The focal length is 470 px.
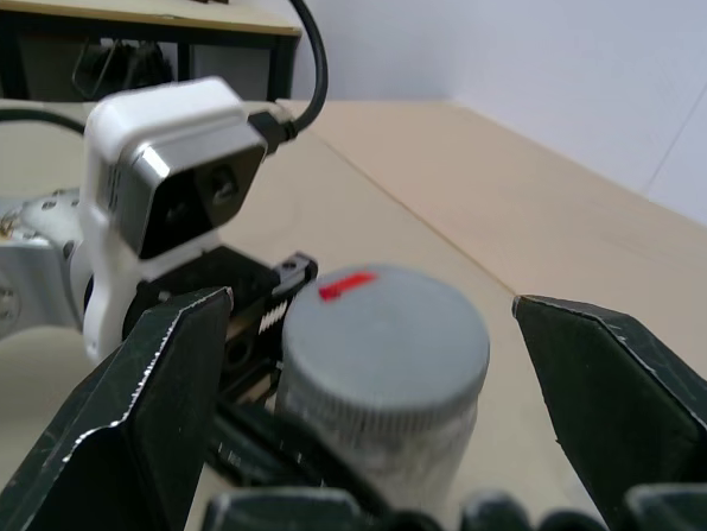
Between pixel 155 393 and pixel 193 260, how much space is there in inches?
4.19

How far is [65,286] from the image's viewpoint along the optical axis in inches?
7.40

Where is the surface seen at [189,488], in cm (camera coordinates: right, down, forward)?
(-2.6, 3.5, 7.3)

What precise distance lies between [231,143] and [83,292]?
3.74 inches

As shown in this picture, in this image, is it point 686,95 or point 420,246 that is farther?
point 686,95

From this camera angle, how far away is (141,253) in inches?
5.38

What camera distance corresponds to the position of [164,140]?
0.388 feet

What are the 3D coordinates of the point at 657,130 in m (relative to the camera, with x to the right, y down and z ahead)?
(0.427, -0.190, 0.659)

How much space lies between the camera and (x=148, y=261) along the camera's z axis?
0.478 ft

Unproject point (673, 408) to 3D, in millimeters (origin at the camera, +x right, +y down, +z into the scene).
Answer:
(42, 19, 63)

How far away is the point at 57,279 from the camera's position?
188 millimetres

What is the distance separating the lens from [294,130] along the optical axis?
177mm

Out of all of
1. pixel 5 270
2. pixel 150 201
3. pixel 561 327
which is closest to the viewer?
pixel 561 327

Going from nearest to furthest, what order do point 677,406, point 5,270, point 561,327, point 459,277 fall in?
point 677,406 → point 561,327 → point 5,270 → point 459,277

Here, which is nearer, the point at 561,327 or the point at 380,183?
the point at 561,327

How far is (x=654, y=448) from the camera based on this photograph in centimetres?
6.6

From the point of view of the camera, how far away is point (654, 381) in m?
0.07

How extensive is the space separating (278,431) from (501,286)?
0.32 metres

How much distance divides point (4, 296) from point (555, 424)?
208 millimetres

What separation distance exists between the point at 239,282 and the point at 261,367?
0.03 metres

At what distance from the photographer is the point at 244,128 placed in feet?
0.45

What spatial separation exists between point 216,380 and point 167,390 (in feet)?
0.08

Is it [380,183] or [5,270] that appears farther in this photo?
[380,183]
